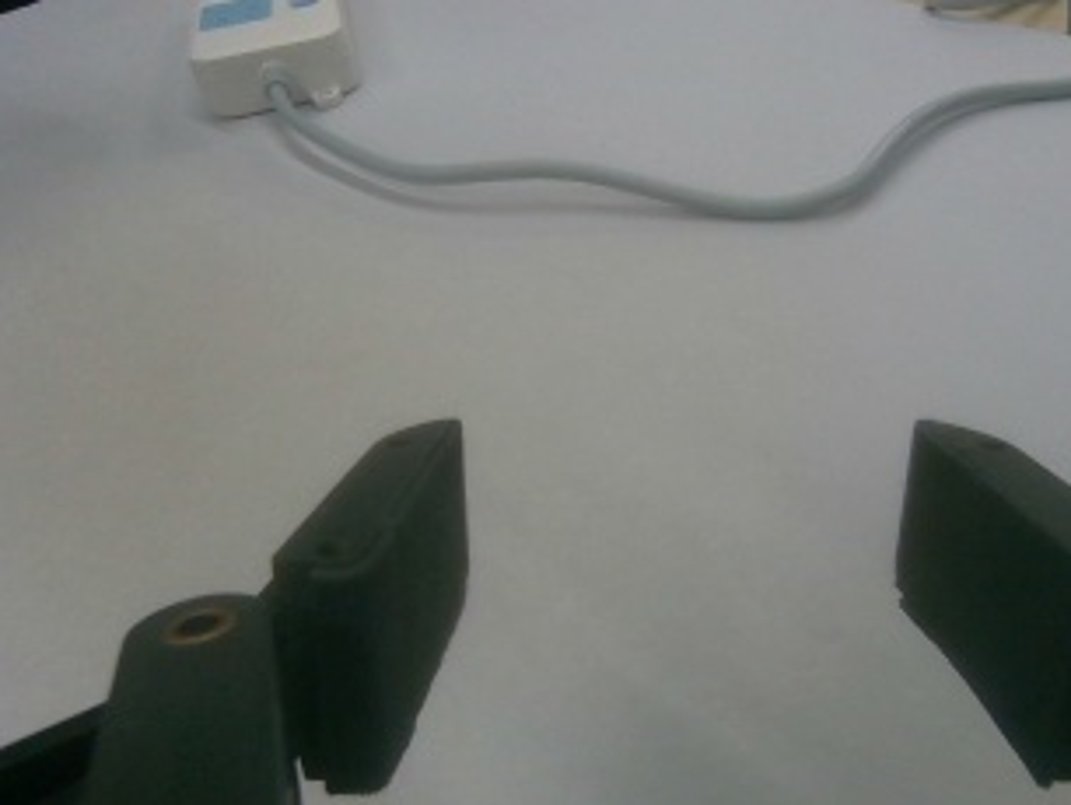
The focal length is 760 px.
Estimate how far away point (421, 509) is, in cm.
8.1
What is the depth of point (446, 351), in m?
0.243
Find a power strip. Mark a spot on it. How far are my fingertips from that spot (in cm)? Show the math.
Where the fingertips would meet: pixel (678, 463), depth ≈ 11.2 cm
Power strip: pixel (257, 36), depth ≈ 34.5 cm
Forward = object depth − fingertip depth = 34.5 − 11.2 = 23.3 cm
Right of the fingertips ≈ -17.4 cm
Down from the fingertips ≈ -18.1 cm
Total distance = √(forward² + right² + down²) = √(23.3² + (-17.4)² + (-18.1)²) = 34.3 cm
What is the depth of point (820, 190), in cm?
27.8
